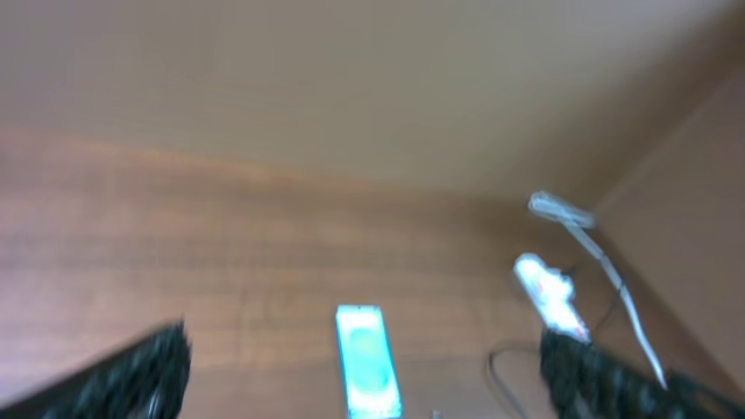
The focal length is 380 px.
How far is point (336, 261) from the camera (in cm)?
60.6
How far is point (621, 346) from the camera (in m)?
0.70
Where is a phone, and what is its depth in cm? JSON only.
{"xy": [370, 383], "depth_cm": 47.2}
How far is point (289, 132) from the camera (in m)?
0.68
